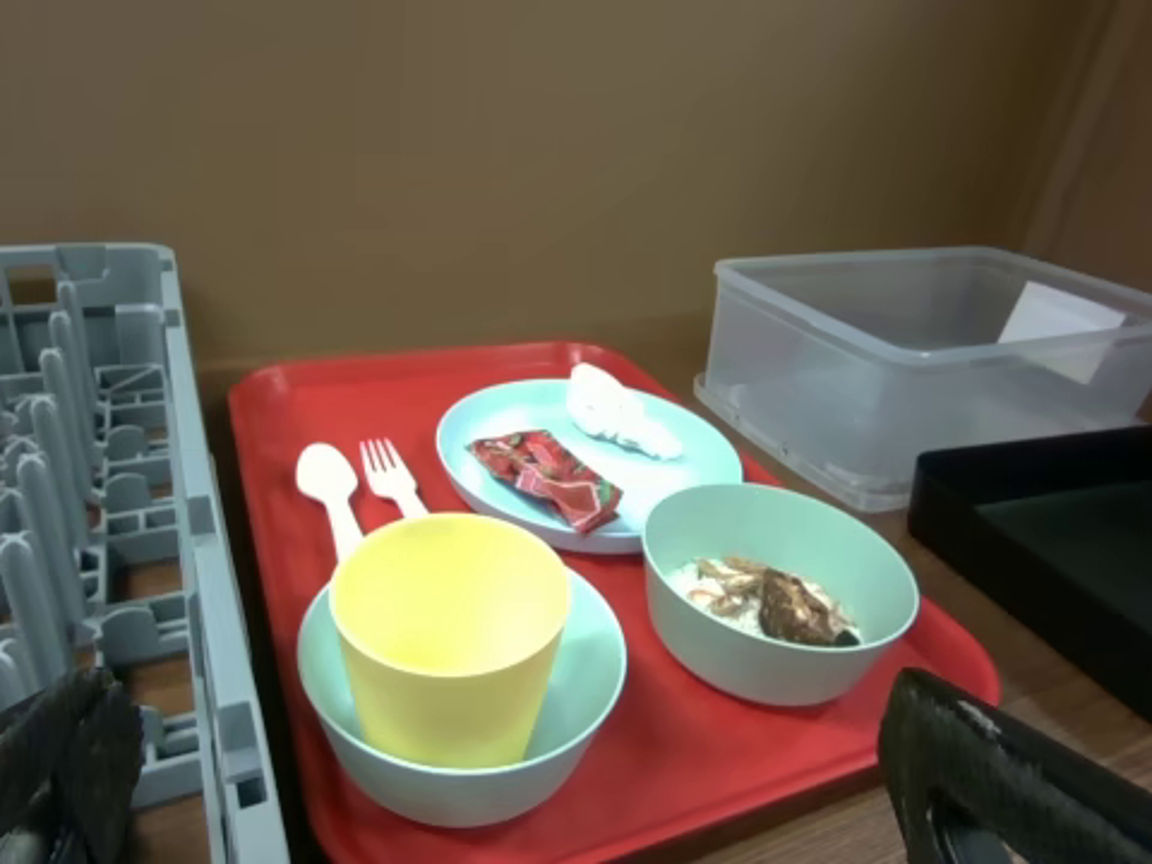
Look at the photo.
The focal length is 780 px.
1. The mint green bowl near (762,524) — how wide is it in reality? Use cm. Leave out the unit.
11.7
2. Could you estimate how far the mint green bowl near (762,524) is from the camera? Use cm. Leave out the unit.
39.8
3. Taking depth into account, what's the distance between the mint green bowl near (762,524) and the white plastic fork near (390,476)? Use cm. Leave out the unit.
20.5
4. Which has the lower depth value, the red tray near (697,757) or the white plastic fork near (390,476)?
red tray
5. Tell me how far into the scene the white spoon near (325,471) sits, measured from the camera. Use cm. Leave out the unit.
44.3
